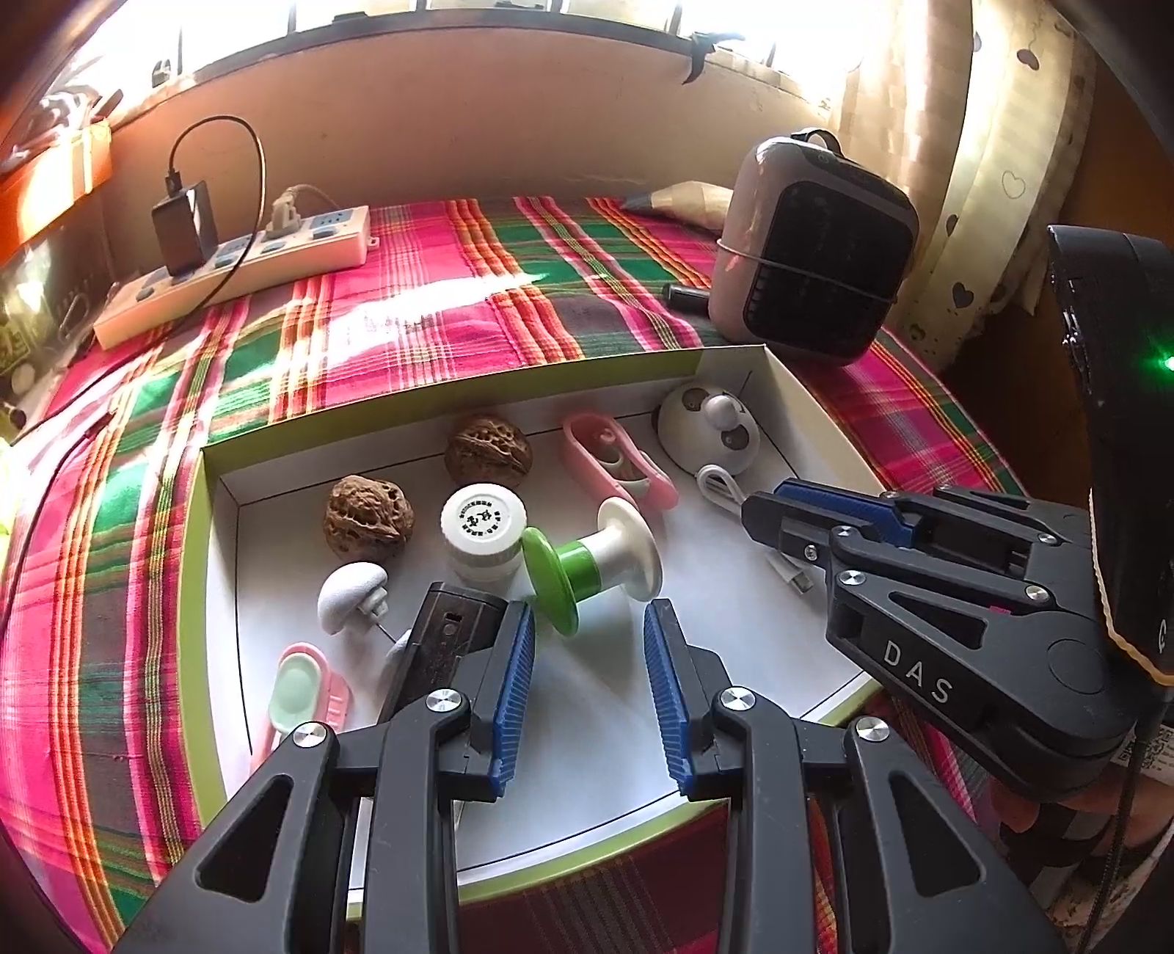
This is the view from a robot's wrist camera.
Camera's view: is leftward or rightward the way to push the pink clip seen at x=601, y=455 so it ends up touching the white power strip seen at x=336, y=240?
leftward

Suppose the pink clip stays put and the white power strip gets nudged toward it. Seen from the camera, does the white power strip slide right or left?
right

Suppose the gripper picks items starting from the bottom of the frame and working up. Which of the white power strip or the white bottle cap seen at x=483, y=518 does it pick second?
the white power strip

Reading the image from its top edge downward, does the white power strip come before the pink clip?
yes

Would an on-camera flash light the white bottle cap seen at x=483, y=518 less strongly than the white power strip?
no

